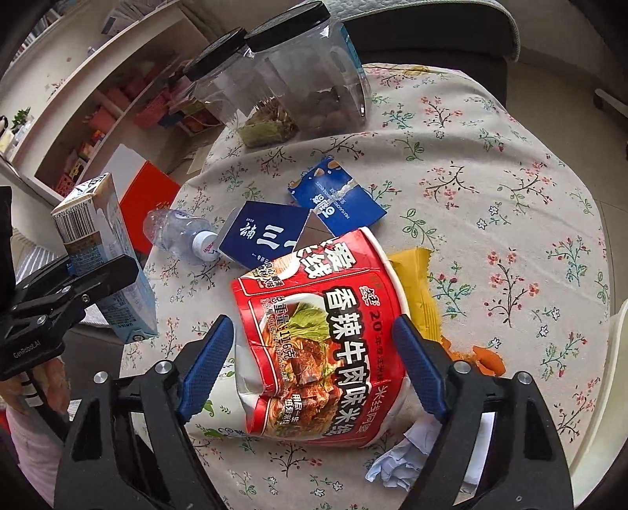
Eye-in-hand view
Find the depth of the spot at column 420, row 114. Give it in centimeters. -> 22.4 centimeters
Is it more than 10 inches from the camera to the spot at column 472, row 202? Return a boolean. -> false
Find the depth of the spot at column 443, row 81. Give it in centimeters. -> 21.8 centimeters
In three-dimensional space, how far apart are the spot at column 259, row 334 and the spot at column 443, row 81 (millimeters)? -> 342 millimeters
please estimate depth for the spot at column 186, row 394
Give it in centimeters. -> 6.1 centimeters
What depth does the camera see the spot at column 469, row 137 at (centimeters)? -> 18.1 centimeters
